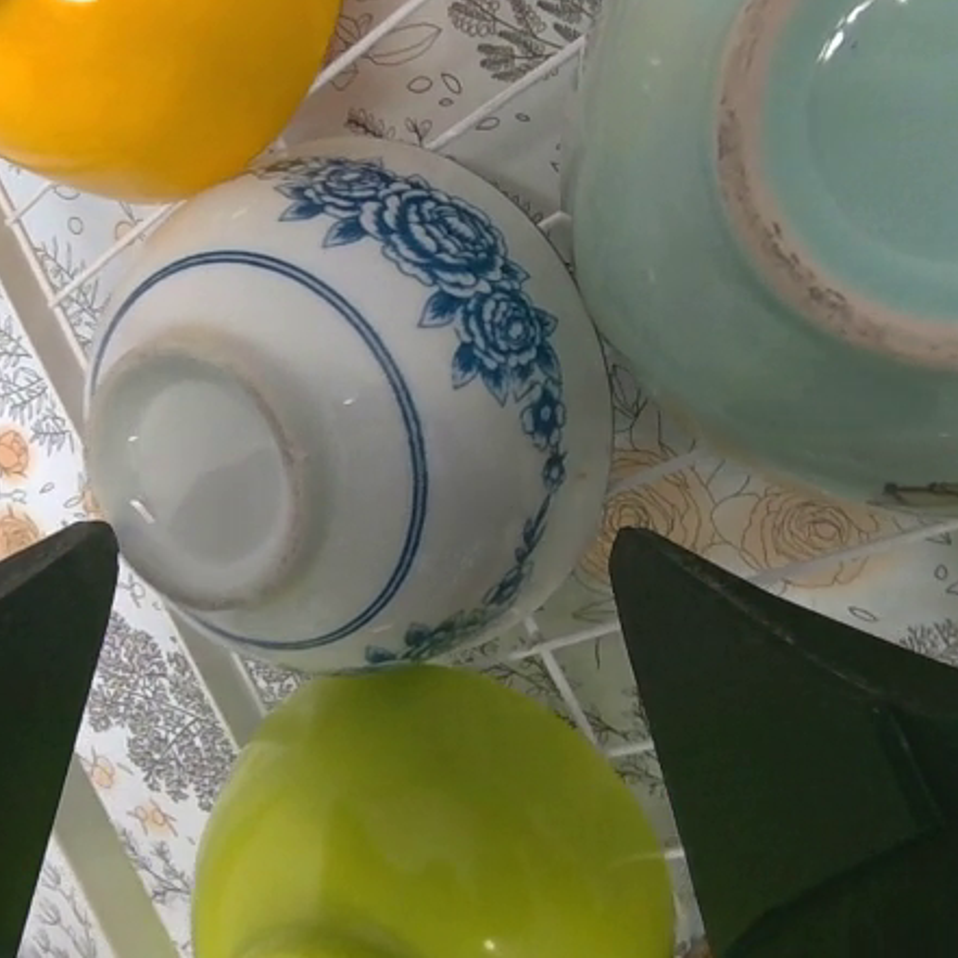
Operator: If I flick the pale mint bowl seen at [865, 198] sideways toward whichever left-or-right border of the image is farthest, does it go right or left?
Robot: left
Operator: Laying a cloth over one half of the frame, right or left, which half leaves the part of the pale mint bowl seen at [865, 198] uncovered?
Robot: left
